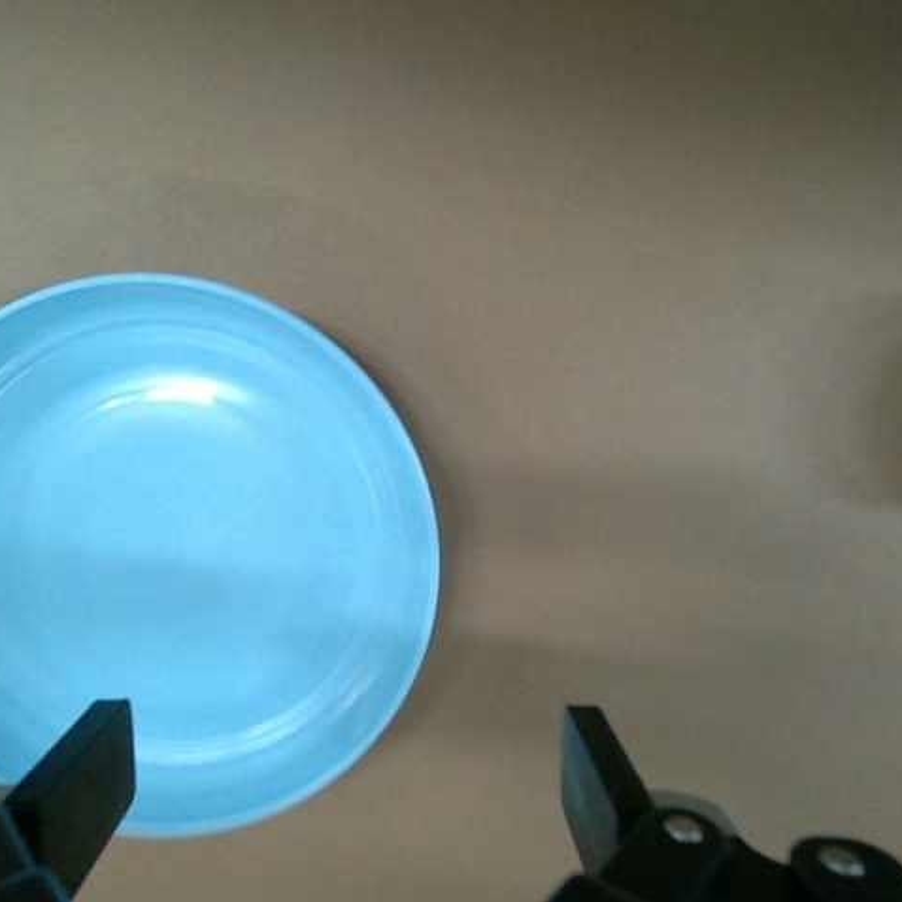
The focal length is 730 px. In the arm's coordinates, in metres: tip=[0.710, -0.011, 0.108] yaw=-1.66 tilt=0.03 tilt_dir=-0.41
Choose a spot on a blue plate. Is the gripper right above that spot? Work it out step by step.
Blue plate: at (144, 491)
Spot straight below the gripper: (368, 594)
Gap right in the picture ≈ -0.082 m
Gap up in the picture ≈ 0.039 m
Picture right, in the arm's axes = (cos(yaw), sin(yaw)) = (cos(-1.66), sin(-1.66)) = (-0.089, -0.996)
Picture up, in the arm's axes = (-sin(yaw), cos(yaw)) = (0.996, -0.089)
Move = gap right · picture right + gap up · picture up = -0.082 · (-0.089, -0.996) + 0.039 · (0.996, -0.089) = (0.046, 0.078) m
New position = tip + move = (0.710, -0.011) + (0.046, 0.078) = (0.756, 0.067) m
Distance to move = √(0.046² + 0.078²) = 0.091 m
Lined up (within 0.02 m)? 0.091 ≥ 0.02, so no
